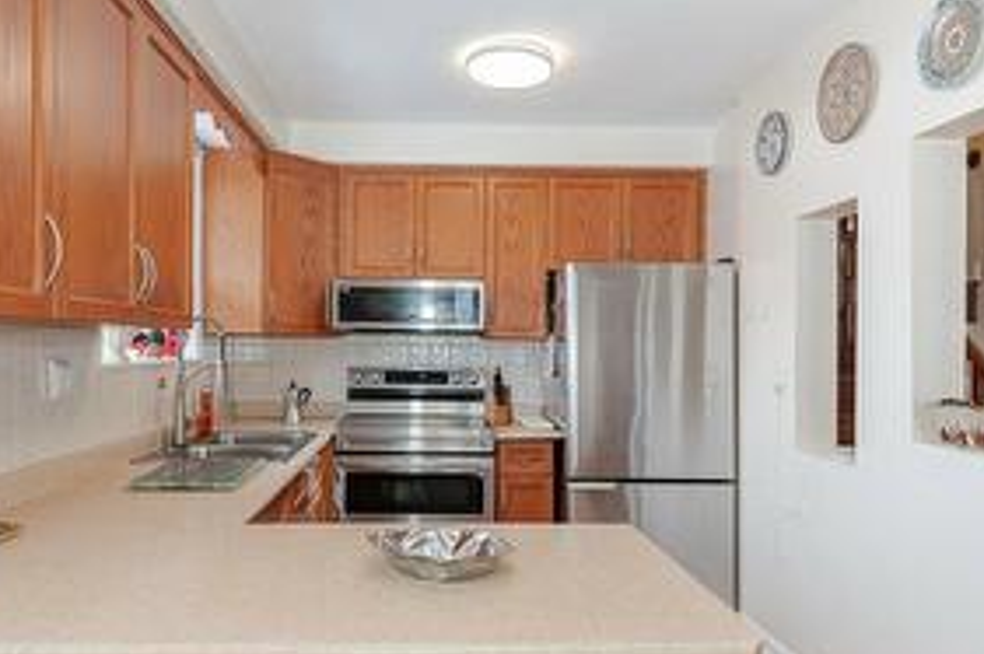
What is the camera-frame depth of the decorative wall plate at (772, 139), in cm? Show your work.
Edges: (775, 110), (770, 176)
Physical size across the line of sight ≈ 26.8 cm
Size in pixels = √((775 − 770)² + (176 − 110)²) = 66 px
Focal length ≈ 790 px
Distance from the camera = focal length × physical size ÷ size in pixels = 790 × 26.8 ÷ 66 = 320.8 cm
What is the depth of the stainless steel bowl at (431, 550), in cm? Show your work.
Edges: (372, 543), (508, 543)
Physical size across the line of sight ≈ 23.6 cm
Size in pixels = 508 − 372 = 136 px
Distance from the camera = focal length × physical size ÷ size in pixels = 790 × 23.6 ÷ 136 = 137.1 cm
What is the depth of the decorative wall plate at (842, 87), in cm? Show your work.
Edges: (850, 42), (838, 145)
Physical size across the line of sight ≈ 33.4 cm
Size in pixels = √((850 − 838)² + (145 − 42)²) = 104 px
Distance from the camera = focal length × physical size ÷ size in pixels = 790 × 33.4 ÷ 104 = 253.7 cm
